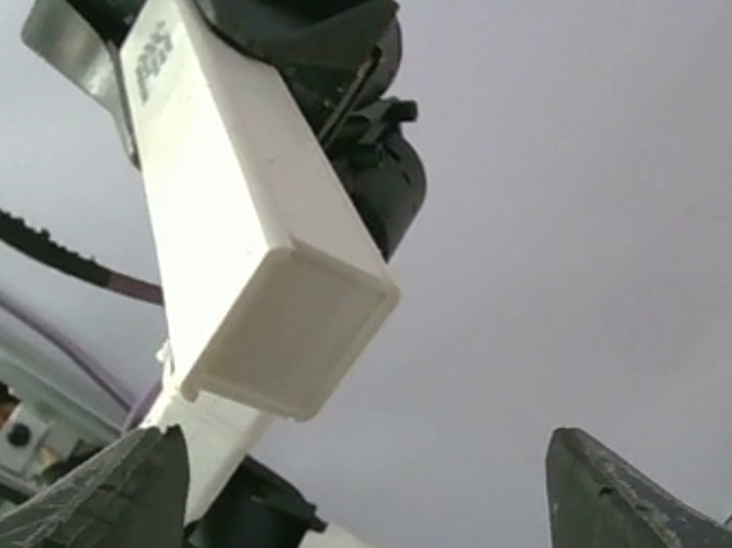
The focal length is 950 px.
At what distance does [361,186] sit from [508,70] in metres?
0.388

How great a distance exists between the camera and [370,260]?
0.142 metres

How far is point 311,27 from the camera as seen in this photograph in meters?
0.244

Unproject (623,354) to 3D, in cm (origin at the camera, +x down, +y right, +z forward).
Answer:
(6.9, 21.8, 79.0)

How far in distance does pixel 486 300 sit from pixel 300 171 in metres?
0.644

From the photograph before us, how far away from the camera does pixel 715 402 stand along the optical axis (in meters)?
0.788

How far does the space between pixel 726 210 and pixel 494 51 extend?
0.719 feet

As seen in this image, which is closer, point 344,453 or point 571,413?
point 571,413

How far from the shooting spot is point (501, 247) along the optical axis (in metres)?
0.780

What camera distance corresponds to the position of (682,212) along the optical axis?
74.2cm

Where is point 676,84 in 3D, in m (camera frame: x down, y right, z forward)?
(-0.143, 0.234, 0.712)

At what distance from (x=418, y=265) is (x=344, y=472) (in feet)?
0.718

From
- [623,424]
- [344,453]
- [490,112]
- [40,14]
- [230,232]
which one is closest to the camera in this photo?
[230,232]

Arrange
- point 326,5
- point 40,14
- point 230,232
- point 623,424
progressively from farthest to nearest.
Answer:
point 623,424 → point 40,14 → point 326,5 → point 230,232

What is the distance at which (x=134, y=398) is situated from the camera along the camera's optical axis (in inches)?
35.24

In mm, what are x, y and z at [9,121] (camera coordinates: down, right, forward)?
(-131, -306, 823)

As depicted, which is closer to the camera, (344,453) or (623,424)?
(623,424)

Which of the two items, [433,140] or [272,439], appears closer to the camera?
[433,140]

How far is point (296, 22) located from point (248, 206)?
12.7cm

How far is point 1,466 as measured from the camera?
2.804 feet

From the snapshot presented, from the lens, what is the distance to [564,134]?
74.0 cm

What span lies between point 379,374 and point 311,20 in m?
0.598

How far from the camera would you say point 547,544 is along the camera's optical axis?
86.2cm
